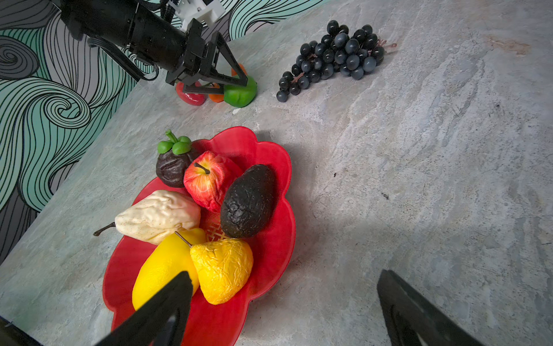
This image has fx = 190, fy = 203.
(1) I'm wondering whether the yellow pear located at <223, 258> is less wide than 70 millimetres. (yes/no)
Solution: yes
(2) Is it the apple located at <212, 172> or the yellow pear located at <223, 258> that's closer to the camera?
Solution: Looks like the yellow pear.
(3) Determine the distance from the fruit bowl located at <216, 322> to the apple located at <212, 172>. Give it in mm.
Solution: Close to 138 millimetres.
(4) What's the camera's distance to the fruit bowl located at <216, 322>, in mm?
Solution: It's about 176 millimetres away.
